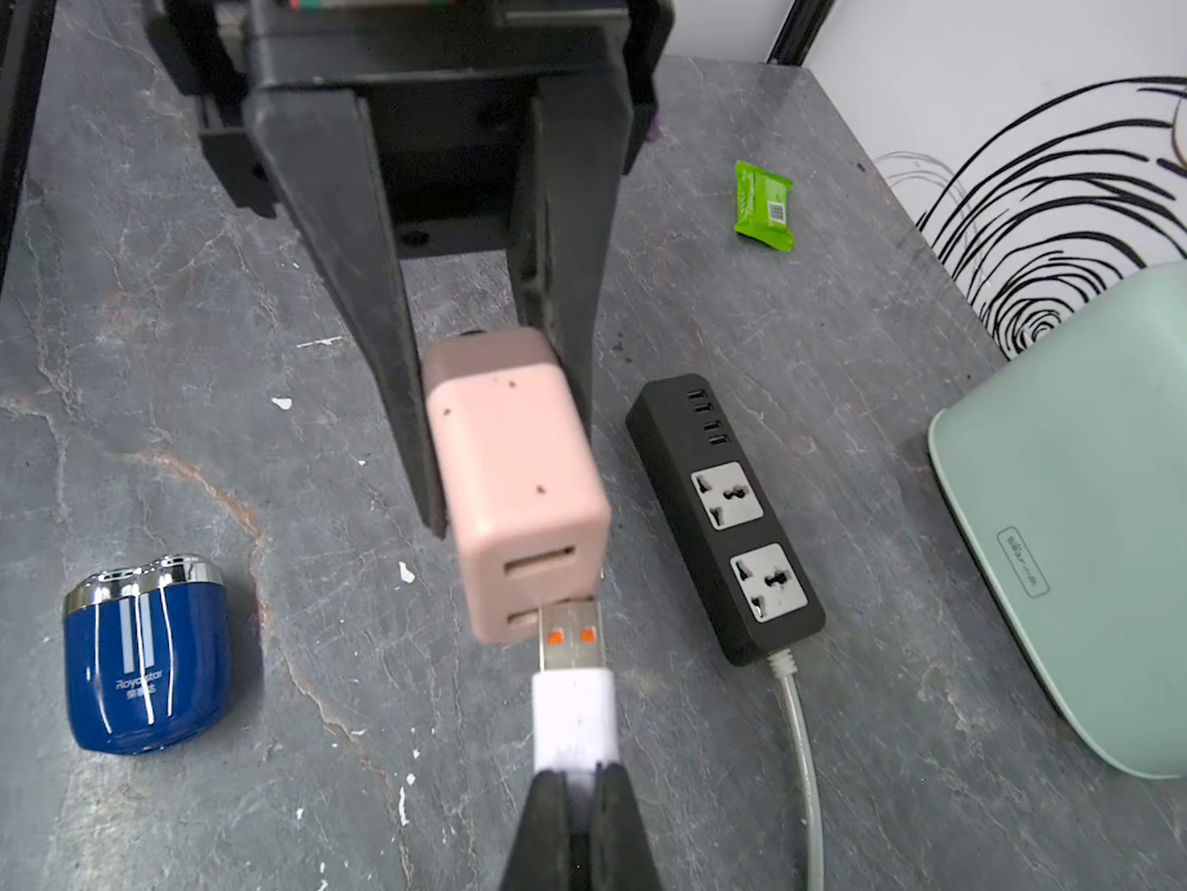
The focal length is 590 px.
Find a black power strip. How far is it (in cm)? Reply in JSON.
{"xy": [724, 513], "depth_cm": 32.5}
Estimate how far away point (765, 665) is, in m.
0.322
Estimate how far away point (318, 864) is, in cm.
23.7
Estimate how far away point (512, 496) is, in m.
0.094
